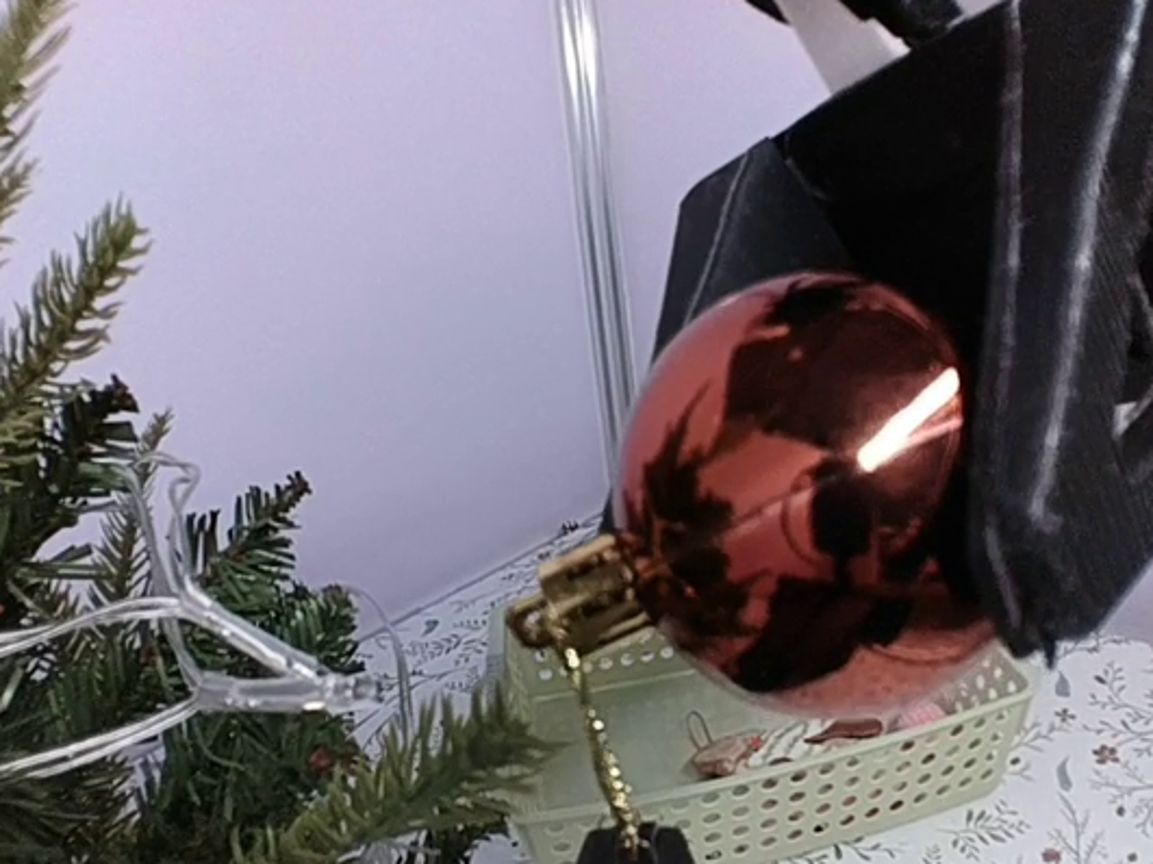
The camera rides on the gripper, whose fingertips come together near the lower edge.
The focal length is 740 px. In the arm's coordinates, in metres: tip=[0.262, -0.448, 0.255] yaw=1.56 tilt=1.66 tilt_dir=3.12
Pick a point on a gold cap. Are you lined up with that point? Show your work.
Gold cap: pixel (587, 589)
Where the gripper would land if lowered vertically: (634, 857)
Offset right in the picture ~ -0.001 m
Offset up in the picture ~ -0.005 m, ignoring height (the point only appears above the landing spot because of the viewpoint)
Picture right, in the arm's axes = (cos(yaw), sin(yaw)) = (cos(1.56), sin(1.56)) = (0.011, 1.000)
Picture up, in the arm's axes = (-sin(yaw), cos(yaw)) = (-1.000, 0.011)
Move = offset right * picture right + offset up * picture up = -0.001 * (0.011, 1.000) + (-0.005) * (-1.000, 0.011) = (0.005, -0.001) m
Goal = tip + move = (0.262, -0.448) + (0.005, -0.001) = (0.267, -0.449) m
Distance to move = sqrt(0.005**2 + (-0.001)**2) = 0.005 m
Lined up (within 0.02 m)? 0.005 < 0.02, so yes
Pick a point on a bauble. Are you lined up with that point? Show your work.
Bauble: pixel (797, 480)
Where the gripper would land if lowered vertically: (634, 857)
Offset right in the picture ~ 0.018 m
Offset up in the picture ~ -0.011 m, ignoring height (the point only appears above the landing spot because of the viewpoint)
Picture right, in the arm's axes = (cos(yaw), sin(yaw)) = (cos(1.56), sin(1.56)) = (0.011, 1.000)
Picture up, in the arm's axes = (-sin(yaw), cos(yaw)) = (-1.000, 0.011)
Move = offset right * picture right + offset up * picture up = 0.018 * (0.011, 1.000) + (-0.011) * (-1.000, 0.011) = (0.011, 0.018) m
Goal = tip + move = (0.262, -0.448) + (0.011, 0.018) = (0.273, -0.430) m
Distance to move = sqrt(0.011**2 + 0.018**2) = 0.021 m
Lined up (within 0.02 m)? 0.021 >= 0.02, so no
